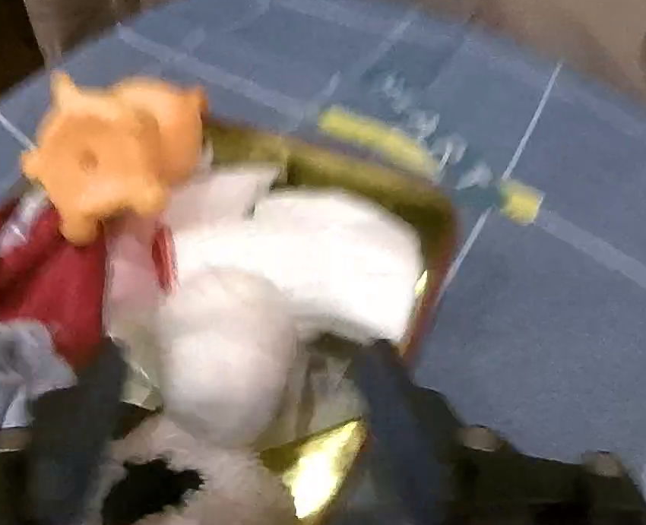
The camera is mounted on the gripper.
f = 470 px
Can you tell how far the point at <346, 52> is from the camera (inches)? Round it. 12 inches
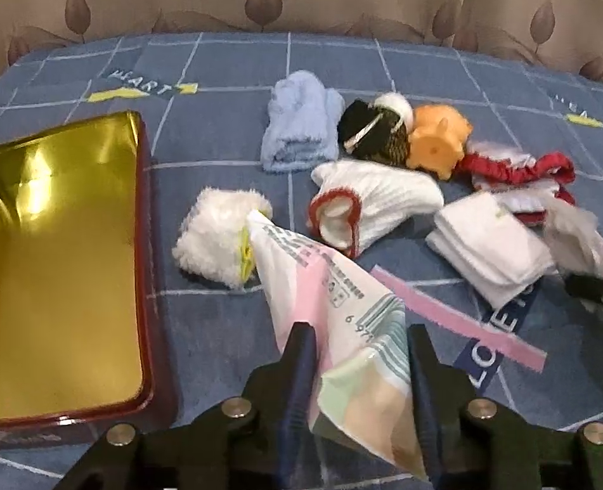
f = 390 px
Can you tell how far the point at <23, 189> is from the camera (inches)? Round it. 11 inches
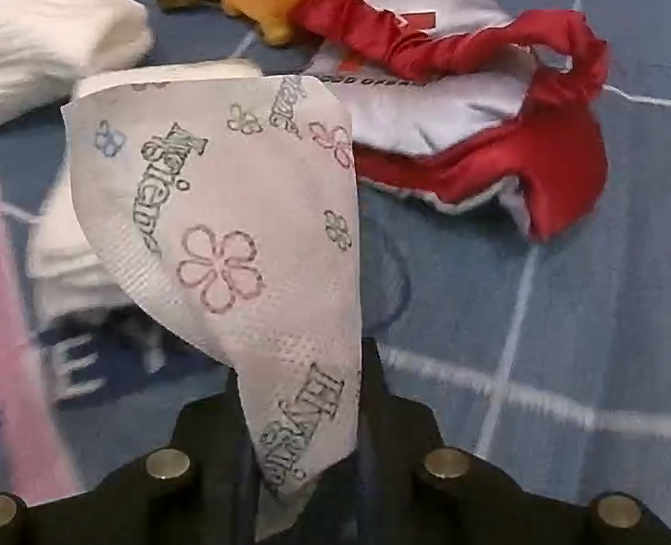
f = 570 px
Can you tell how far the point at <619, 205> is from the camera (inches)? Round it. 7 inches
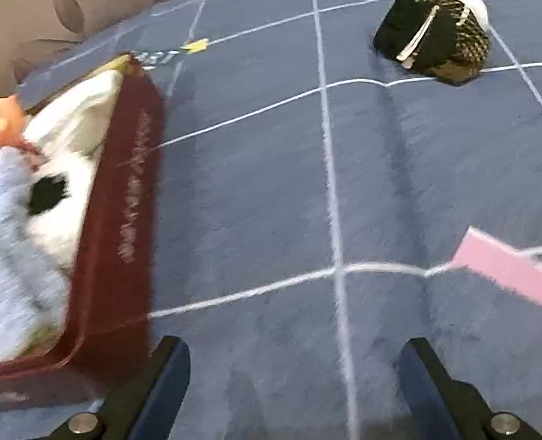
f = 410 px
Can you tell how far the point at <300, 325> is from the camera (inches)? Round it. 6 inches
